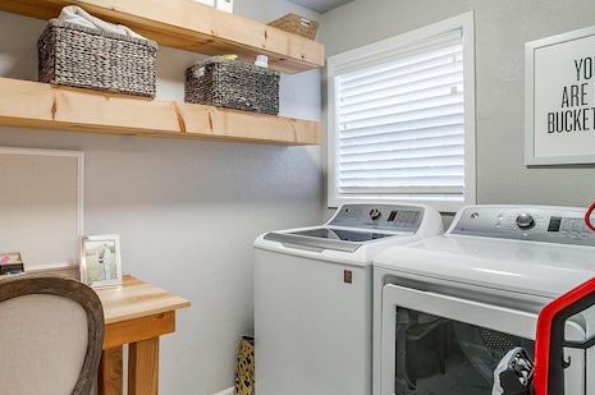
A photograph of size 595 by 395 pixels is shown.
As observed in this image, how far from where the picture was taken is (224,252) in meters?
2.41

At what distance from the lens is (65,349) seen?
1.11 metres

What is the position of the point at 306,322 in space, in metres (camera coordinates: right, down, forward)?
(0.03, 0.57, 1.89)

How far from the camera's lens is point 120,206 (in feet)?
6.40

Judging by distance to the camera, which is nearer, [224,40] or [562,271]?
[562,271]

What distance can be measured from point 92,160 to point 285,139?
998mm

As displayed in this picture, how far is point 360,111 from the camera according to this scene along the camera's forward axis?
109 inches

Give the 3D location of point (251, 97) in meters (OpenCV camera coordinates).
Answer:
(-0.24, -0.51, 2.08)

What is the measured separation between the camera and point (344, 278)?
173 cm

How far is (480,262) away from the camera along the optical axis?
141 cm

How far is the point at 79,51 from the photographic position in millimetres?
1464

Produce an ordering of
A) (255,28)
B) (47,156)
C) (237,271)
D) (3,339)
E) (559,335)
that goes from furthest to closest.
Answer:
(237,271), (255,28), (47,156), (3,339), (559,335)

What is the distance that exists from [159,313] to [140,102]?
85cm

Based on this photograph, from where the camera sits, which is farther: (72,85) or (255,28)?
(255,28)

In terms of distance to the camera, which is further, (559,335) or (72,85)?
(72,85)

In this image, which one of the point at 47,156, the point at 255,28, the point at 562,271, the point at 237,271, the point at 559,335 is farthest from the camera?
the point at 237,271

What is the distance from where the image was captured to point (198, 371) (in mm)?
2293

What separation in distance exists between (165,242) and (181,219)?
151 millimetres

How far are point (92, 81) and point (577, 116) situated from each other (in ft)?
6.65

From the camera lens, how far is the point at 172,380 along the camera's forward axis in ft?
7.14

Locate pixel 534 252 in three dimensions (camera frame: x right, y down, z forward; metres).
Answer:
(0.82, 0.19, 1.54)

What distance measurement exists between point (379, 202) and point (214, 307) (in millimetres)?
1124

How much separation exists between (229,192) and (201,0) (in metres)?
1.04
